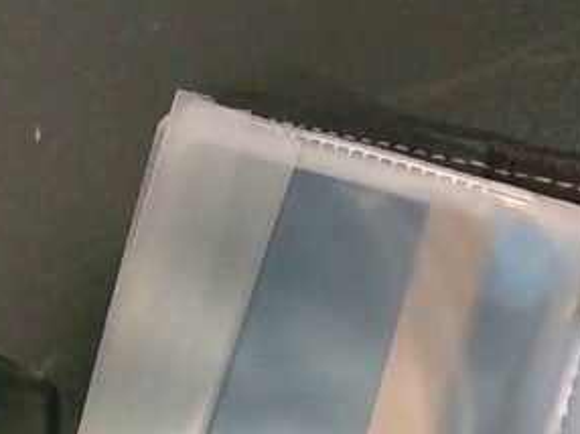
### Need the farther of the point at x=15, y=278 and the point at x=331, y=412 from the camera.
point at x=15, y=278

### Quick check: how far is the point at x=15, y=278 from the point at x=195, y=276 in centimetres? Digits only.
6.4

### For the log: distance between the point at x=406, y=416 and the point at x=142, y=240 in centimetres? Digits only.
4.9

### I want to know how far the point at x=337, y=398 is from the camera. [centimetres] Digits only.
10.0

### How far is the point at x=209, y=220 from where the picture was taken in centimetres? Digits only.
11.4

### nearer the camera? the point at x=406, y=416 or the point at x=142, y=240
point at x=406, y=416

